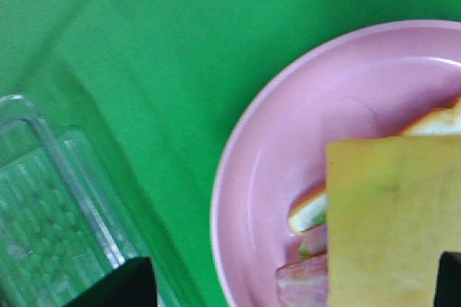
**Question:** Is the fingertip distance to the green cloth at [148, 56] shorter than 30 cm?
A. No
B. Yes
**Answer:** B. Yes

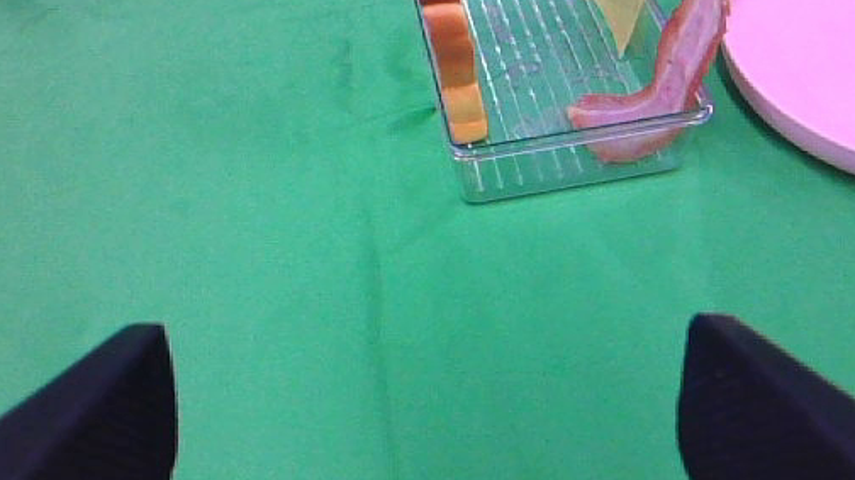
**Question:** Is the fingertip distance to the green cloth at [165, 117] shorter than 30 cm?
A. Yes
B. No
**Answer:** B. No

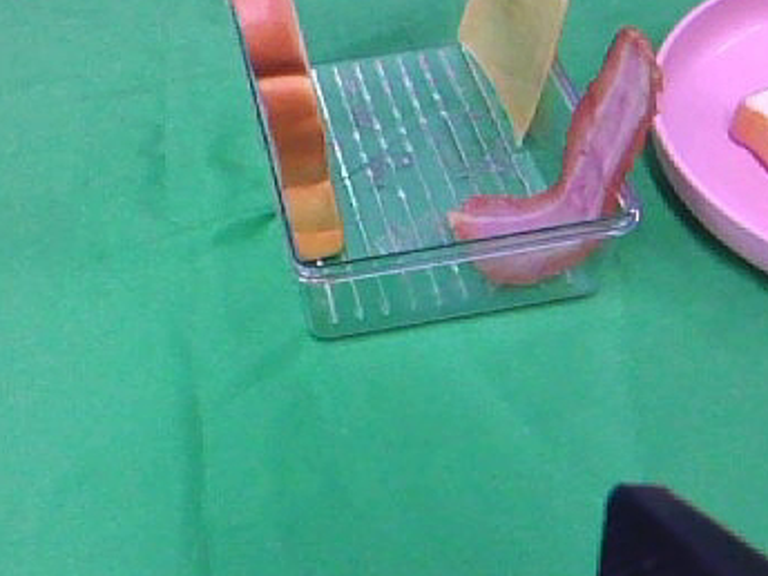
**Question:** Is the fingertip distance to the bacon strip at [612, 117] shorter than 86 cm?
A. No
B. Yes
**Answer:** B. Yes

